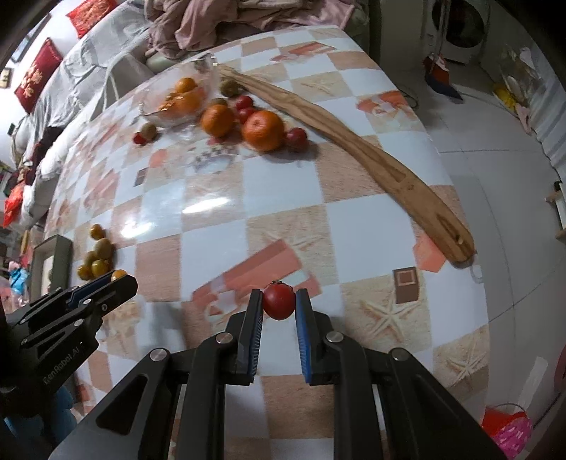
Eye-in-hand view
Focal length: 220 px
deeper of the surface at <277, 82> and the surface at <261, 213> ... The surface at <277, 82>.
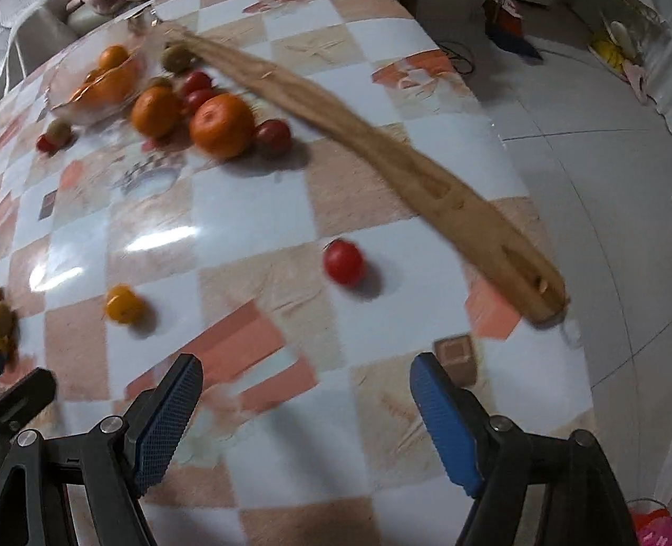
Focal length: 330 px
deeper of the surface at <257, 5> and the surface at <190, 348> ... The surface at <257, 5>.
